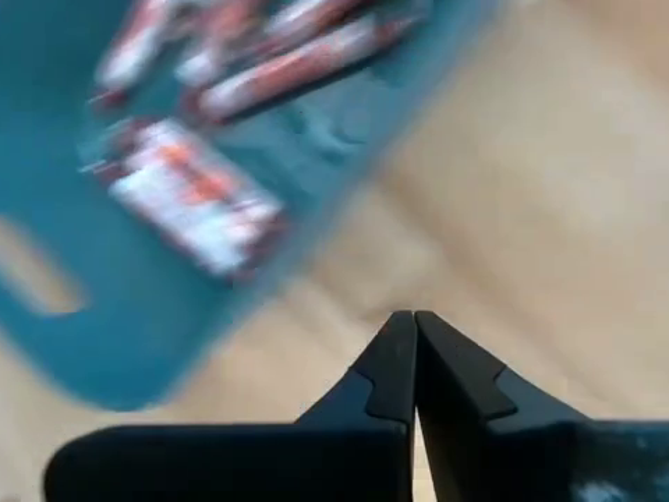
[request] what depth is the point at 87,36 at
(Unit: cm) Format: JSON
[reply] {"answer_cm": 20.7}
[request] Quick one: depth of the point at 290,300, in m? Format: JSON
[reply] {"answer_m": 0.189}
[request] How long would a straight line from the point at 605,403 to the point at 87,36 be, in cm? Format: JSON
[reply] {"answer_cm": 25.7}
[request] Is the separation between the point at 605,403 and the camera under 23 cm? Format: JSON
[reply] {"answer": true}
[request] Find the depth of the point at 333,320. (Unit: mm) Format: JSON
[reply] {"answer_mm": 184}
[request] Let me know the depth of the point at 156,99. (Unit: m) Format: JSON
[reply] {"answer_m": 0.199}
